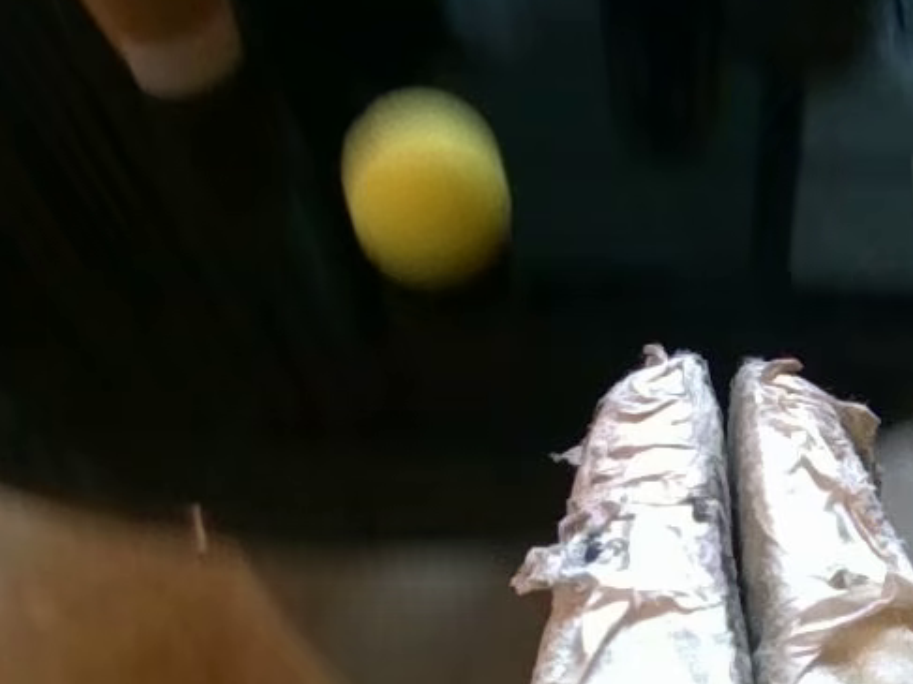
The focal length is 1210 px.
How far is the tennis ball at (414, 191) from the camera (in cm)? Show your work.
Physical size: about 6.7 cm
Opposite edges: (348, 209), (503, 168)
Size in pixels = sqrt((503 - 348)^2 + (209 - 168)^2) = 160 px
Distance = focal length * physical size / size in pixels = 1210 * 6.7 / 160 = 50.7 cm
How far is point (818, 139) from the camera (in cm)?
55.7
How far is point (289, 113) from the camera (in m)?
0.587
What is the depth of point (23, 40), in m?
0.626
